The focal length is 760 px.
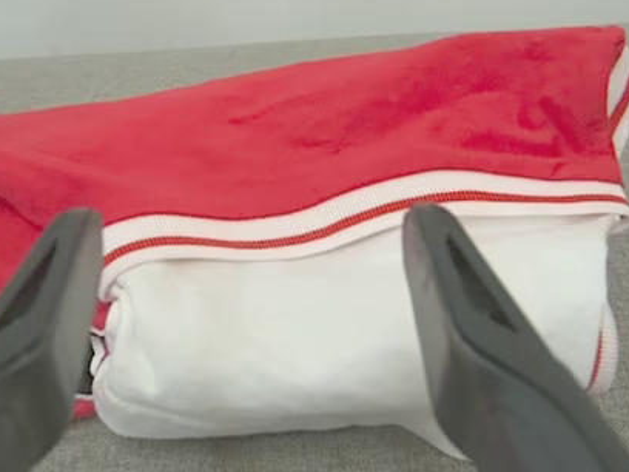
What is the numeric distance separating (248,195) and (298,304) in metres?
0.04

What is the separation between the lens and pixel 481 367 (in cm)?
8.4

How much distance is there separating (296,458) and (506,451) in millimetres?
134

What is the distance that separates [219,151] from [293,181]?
3.0cm

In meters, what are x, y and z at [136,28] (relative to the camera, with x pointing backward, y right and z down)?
(-0.628, -0.152, -0.178)

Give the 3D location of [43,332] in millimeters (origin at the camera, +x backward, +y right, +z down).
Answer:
(-86, -32, 11)

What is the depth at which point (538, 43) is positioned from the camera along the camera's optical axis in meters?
0.23

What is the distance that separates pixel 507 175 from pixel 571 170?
20mm

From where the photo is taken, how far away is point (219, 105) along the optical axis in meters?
0.25

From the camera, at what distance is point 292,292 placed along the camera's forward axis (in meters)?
0.20

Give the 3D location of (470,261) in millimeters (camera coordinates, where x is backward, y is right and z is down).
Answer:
(-97, 20, 3)

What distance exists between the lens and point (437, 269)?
9.6 cm

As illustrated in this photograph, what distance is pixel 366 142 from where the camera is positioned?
23.6 cm

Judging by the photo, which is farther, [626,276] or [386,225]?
[626,276]

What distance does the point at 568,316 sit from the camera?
0.18 m

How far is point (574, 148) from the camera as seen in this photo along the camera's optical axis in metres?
0.23

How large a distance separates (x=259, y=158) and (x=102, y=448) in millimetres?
97

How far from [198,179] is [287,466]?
0.285 ft

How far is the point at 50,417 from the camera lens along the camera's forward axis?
3.45 inches
